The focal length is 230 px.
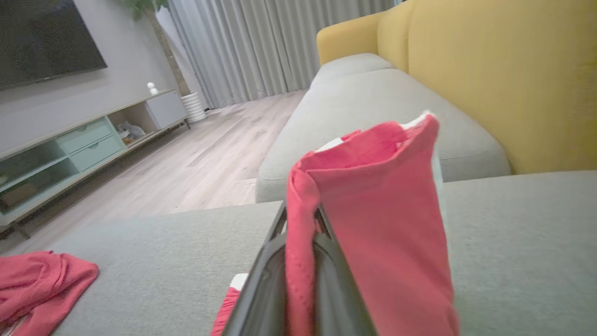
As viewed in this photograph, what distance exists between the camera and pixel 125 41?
2.469 m

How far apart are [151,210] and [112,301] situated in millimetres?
1198

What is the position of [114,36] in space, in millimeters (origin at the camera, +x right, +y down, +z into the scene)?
(-1958, -1597, 2347)

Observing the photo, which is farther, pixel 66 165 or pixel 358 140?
pixel 66 165

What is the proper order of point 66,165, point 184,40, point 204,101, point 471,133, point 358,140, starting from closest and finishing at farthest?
1. point 358,140
2. point 471,133
3. point 66,165
4. point 184,40
5. point 204,101

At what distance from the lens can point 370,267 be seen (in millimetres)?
129

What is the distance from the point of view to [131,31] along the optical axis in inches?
100.24

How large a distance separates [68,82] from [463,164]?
2897 millimetres

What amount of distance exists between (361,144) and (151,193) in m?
1.678

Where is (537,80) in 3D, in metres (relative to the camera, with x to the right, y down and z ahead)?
(0.414, -0.183, 0.376)

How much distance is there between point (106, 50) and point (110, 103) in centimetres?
55.1

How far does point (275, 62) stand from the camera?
10.705 ft

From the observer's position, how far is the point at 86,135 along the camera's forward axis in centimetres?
174.9

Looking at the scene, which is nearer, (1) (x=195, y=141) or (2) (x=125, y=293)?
(2) (x=125, y=293)

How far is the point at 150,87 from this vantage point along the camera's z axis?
101.99 inches

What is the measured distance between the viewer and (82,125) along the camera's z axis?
170.8 centimetres

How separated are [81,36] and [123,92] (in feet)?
1.894

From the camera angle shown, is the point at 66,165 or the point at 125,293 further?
the point at 66,165

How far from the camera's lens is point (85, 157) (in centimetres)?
173.2

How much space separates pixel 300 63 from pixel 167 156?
2.210 meters

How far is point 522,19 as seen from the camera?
0.393 m

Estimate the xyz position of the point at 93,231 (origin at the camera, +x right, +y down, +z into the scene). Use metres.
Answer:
(-0.425, 0.092, 0.462)

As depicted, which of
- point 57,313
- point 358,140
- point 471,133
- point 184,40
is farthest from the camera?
point 184,40
